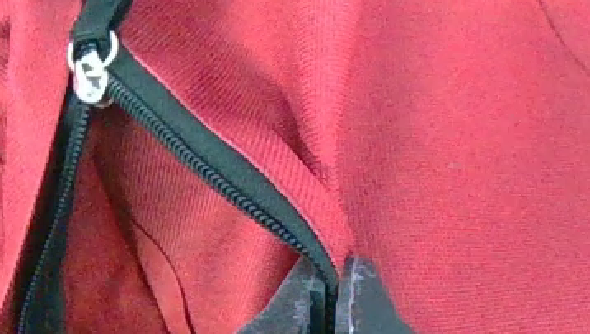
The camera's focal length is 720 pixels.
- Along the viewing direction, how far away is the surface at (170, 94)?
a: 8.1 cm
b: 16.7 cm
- b
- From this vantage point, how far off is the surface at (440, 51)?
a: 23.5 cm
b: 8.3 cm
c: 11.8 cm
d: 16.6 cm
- a
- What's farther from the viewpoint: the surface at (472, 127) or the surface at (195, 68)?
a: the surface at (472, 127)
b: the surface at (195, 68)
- a
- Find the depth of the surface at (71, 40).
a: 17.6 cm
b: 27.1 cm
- a
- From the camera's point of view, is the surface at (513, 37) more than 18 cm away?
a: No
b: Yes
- b
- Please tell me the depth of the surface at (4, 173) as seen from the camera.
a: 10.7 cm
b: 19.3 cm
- b
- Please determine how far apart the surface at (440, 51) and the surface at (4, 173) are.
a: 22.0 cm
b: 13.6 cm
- b
